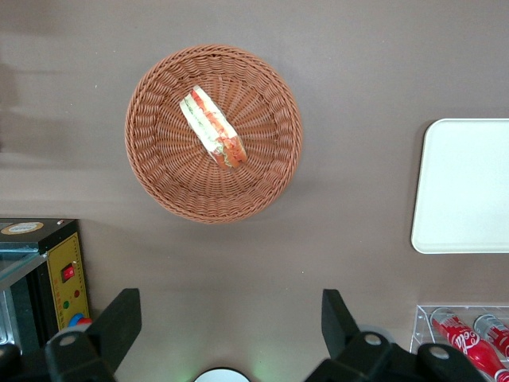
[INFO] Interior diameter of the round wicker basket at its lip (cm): 28
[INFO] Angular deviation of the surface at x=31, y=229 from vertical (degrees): 1
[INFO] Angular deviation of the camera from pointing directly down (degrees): 14
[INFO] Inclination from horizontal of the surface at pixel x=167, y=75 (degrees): 60
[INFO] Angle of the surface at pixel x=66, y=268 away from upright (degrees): 2
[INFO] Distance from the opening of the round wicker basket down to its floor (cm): 5
